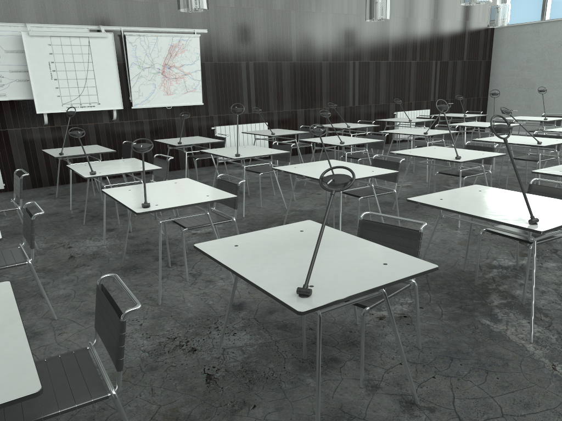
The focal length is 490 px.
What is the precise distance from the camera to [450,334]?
108 inches

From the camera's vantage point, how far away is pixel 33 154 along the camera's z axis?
7034mm

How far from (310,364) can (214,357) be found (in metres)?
0.51

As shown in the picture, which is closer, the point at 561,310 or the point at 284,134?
the point at 561,310

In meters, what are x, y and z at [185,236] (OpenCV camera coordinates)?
(-0.91, 0.25, 4.65)

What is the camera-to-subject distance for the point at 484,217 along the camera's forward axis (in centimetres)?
264

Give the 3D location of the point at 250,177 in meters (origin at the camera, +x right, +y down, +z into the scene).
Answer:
(-0.47, -0.51, 7.49)

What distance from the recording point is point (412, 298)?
3.20 metres

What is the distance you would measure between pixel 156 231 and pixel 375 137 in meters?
3.32

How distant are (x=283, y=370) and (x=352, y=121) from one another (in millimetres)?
8273

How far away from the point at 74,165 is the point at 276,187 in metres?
2.72

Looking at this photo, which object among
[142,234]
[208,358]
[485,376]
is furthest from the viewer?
[142,234]

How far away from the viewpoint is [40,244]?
15.0 feet

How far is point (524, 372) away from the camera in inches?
93.6

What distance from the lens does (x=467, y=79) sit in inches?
466

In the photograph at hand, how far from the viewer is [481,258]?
3.85 m

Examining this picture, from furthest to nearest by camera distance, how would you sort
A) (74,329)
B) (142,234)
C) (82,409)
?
1. (142,234)
2. (74,329)
3. (82,409)

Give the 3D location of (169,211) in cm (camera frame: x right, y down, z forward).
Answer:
(-128, 1, 561)

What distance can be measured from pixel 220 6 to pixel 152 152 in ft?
8.84

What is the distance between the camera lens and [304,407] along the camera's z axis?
219 cm

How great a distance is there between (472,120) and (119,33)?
267 inches

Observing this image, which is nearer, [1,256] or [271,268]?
[271,268]

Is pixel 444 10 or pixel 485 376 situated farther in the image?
pixel 444 10
